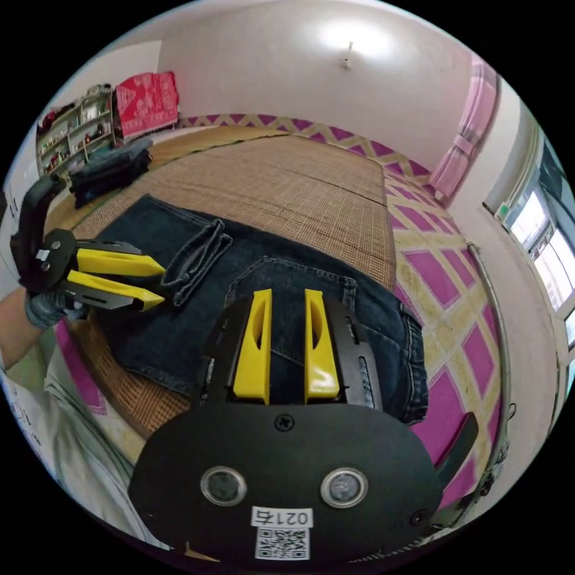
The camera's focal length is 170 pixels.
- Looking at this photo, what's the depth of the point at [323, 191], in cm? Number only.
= 47.7
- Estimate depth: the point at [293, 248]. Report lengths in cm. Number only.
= 27.2
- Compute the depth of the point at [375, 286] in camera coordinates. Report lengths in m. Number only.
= 0.243
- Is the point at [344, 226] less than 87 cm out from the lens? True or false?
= true
